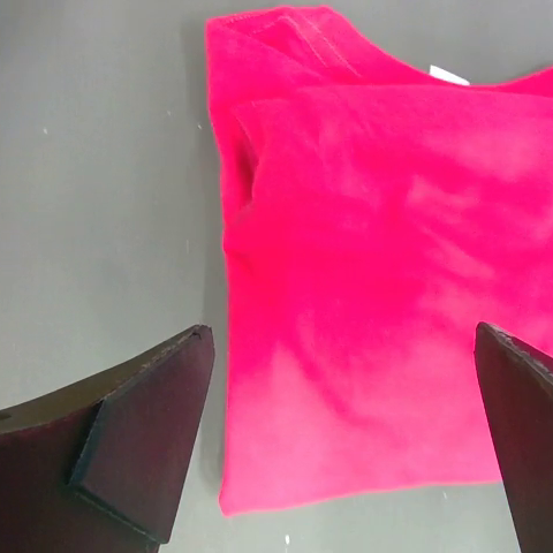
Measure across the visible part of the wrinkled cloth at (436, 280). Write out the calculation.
Actual size ≈ 22.0 cm
Edge pixels: (430, 76), (442, 483)
Apparent size = √((442 − 430)² + (483 − 76)²) = 407 px
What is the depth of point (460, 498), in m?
0.28
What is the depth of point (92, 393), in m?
0.09
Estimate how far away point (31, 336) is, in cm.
19.9
